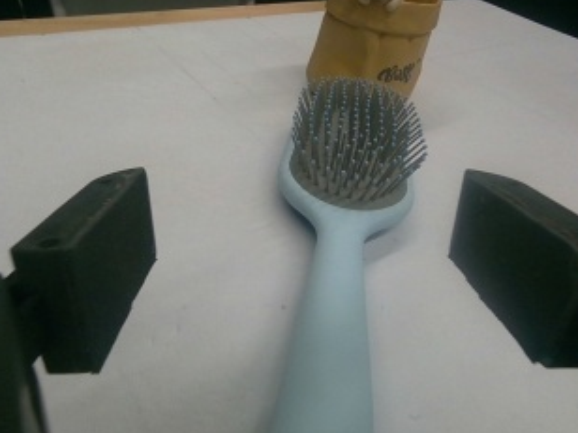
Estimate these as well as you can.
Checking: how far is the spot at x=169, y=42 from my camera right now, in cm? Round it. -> Seen from the camera, the spot at x=169, y=42 lies at a depth of 36 centimeters.
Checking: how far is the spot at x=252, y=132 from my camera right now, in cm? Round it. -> Seen from the camera, the spot at x=252, y=132 lies at a depth of 26 centimeters.
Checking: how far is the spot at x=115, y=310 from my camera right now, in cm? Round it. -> Seen from the camera, the spot at x=115, y=310 lies at a depth of 9 centimeters.
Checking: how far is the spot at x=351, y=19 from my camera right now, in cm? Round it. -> Seen from the camera, the spot at x=351, y=19 lies at a depth of 26 centimeters.
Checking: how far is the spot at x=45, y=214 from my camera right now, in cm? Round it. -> Seen from the camera, the spot at x=45, y=214 lies at a depth of 19 centimeters.
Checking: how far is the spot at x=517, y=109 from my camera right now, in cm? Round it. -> Seen from the camera, the spot at x=517, y=109 lies at a depth of 35 centimeters.
